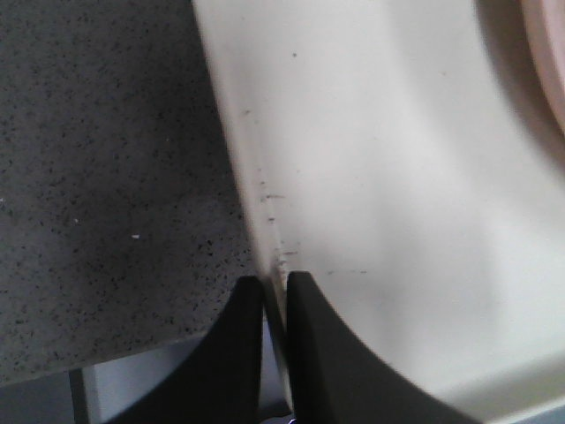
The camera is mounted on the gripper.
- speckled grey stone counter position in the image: column 107, row 176
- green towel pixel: not visible
